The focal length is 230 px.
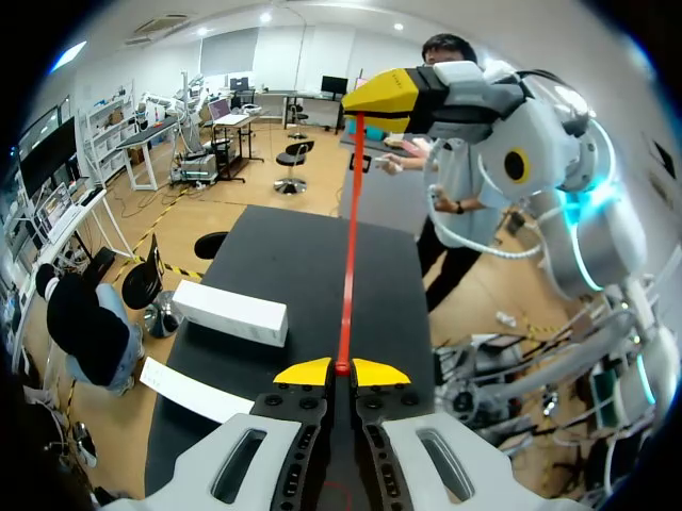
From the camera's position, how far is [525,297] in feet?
6.27

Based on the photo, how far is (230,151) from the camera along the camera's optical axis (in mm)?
2365

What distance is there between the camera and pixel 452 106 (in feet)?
0.38

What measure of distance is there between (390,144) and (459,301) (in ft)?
4.62

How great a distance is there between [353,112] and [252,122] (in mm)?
5346

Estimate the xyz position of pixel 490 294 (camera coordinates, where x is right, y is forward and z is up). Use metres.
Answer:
(1.385, 1.836, -0.298)

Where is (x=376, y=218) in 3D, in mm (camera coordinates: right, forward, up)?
(274, 1992, 401)

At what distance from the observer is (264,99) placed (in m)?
3.73

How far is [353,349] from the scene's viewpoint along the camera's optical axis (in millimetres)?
538

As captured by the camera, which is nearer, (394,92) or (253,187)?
(394,92)

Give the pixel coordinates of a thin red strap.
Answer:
(348,245)

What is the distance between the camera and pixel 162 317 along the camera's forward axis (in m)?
1.11

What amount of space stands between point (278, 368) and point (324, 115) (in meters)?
4.77

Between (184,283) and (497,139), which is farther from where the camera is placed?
(184,283)

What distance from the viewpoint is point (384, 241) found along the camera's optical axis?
0.84 metres

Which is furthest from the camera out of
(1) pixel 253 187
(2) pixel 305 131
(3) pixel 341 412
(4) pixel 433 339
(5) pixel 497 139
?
(2) pixel 305 131

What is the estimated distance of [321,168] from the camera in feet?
9.39

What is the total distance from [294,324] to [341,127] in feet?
15.42
